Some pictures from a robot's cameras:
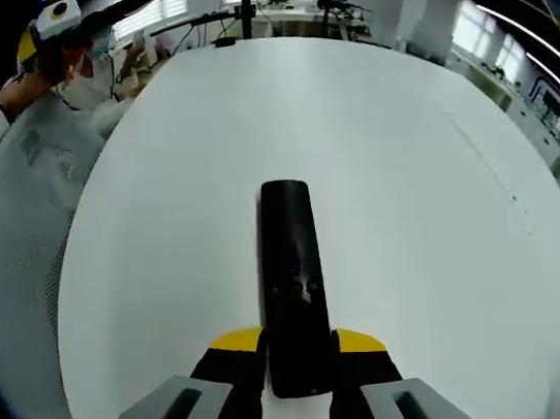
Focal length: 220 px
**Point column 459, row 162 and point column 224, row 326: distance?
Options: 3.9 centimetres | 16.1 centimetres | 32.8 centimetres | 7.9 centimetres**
32.8 centimetres

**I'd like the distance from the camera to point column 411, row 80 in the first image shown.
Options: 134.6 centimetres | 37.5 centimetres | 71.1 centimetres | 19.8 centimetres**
37.5 centimetres

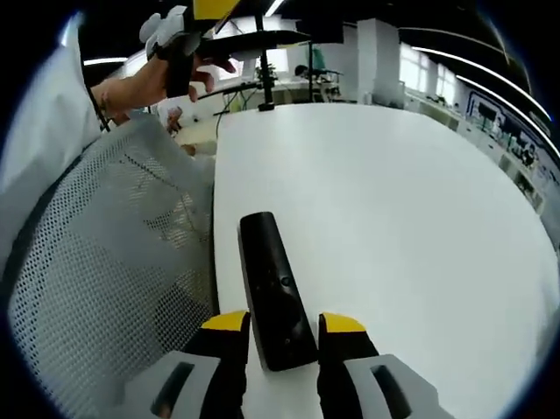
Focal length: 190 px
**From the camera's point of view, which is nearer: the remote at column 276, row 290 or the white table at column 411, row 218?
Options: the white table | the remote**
the remote

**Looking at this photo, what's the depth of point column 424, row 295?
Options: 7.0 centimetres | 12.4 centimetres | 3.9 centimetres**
12.4 centimetres

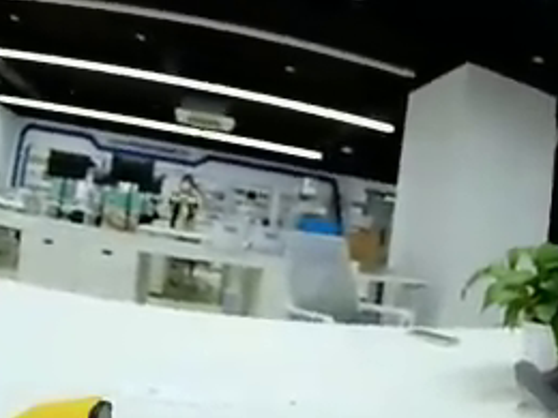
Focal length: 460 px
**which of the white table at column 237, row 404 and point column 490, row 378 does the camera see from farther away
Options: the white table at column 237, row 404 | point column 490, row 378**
point column 490, row 378

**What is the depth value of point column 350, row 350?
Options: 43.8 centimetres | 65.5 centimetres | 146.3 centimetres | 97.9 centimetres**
97.9 centimetres

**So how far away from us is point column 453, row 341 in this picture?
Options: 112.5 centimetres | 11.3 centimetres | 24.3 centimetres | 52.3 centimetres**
112.5 centimetres

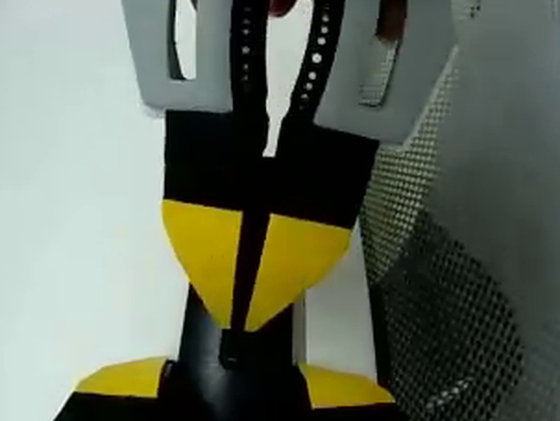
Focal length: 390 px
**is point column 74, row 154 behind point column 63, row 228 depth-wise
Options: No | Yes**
Yes

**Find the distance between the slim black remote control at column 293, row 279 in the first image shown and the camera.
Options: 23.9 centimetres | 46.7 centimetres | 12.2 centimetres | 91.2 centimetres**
12.2 centimetres

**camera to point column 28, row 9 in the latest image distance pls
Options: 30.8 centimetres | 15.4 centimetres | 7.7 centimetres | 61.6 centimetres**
30.8 centimetres

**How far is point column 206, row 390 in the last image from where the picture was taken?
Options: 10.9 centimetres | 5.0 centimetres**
10.9 centimetres

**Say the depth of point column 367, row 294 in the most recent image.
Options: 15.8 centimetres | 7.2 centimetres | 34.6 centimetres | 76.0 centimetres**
15.8 centimetres

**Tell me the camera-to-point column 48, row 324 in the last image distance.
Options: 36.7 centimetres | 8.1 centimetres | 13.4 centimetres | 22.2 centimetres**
13.4 centimetres

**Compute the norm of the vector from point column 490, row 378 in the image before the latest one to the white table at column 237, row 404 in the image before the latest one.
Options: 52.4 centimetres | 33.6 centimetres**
52.4 centimetres

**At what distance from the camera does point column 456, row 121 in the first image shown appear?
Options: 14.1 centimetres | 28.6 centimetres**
28.6 centimetres

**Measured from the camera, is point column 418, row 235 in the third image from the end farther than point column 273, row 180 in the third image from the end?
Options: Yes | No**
No

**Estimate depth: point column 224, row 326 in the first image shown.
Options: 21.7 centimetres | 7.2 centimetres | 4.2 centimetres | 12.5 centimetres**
12.5 centimetres

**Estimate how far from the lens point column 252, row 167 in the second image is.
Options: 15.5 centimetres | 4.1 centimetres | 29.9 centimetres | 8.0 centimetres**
29.9 centimetres

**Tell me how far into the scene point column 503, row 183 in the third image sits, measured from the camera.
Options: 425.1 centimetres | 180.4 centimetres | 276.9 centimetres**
276.9 centimetres

